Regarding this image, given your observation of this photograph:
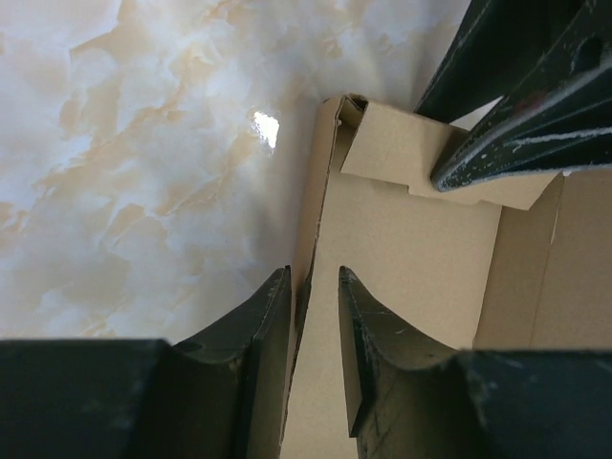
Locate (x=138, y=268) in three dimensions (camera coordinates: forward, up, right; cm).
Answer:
(14.0, -1.4, -6.5)

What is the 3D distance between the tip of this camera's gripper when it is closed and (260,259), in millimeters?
26

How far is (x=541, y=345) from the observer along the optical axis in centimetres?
19.8

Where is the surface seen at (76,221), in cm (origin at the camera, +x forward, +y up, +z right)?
(12.9, 0.3, -8.1)

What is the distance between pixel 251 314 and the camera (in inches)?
3.83

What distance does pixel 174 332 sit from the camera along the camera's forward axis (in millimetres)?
149

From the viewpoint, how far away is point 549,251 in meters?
0.20

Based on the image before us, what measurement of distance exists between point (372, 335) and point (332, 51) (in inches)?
5.12

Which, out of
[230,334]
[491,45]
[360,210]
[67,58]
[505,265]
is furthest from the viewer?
[505,265]

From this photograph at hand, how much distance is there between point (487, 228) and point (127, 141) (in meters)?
0.19

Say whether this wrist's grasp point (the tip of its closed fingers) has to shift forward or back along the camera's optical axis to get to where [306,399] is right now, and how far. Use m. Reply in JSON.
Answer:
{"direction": "forward", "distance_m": 0.032}

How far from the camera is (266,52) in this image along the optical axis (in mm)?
151

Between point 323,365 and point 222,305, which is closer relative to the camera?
point 222,305

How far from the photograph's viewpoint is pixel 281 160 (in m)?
0.16

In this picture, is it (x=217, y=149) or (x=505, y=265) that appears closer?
(x=217, y=149)

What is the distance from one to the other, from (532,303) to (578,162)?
0.10 m

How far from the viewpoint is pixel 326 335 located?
181 millimetres

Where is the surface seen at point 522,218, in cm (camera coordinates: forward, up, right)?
(21.4, 0.7, 12.2)

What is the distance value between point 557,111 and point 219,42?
0.12 meters

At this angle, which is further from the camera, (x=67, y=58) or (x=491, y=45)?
(x=491, y=45)

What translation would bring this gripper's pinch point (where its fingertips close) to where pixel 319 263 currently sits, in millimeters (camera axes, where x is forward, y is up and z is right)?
(25, 4, 3)

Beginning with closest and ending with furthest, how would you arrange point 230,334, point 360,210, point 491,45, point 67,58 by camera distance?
point 230,334 → point 67,58 → point 491,45 → point 360,210

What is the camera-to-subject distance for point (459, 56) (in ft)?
0.49

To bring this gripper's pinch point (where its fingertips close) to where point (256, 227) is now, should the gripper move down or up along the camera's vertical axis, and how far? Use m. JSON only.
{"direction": "up", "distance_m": 0.020}

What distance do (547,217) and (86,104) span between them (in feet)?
0.74

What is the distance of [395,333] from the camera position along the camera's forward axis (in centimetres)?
8.3

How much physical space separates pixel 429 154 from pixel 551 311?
11.6cm
